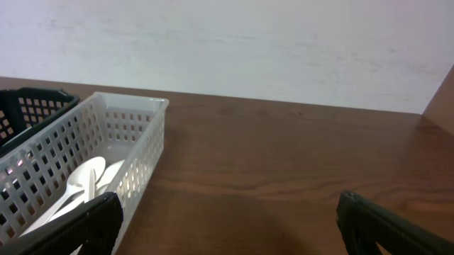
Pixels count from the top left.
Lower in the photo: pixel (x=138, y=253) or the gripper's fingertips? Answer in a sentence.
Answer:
Pixel (x=138, y=253) is lower in the photo.
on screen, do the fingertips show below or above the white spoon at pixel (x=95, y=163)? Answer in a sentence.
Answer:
The fingertips appear below the white spoon at pixel (x=95, y=163) in the photo.
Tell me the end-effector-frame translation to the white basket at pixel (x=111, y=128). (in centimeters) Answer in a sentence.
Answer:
Go 19.1 cm to the left, 9.1 cm down and 27.3 cm forward.
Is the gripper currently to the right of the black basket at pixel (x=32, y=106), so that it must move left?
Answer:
Yes.
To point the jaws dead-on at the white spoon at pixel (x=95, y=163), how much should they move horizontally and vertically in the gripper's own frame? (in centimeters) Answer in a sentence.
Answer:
The in-plane displacement from the gripper axis to the white spoon at pixel (x=95, y=163) amounts to 18.8 cm to the left and 11.5 cm down.
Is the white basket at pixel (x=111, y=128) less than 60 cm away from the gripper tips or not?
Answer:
Yes.
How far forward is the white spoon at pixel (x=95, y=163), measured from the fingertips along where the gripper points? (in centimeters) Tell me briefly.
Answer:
About 20.4 cm, forward only.
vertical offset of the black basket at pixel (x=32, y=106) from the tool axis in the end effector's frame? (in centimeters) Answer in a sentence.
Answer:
Move the gripper 5.0 cm down.
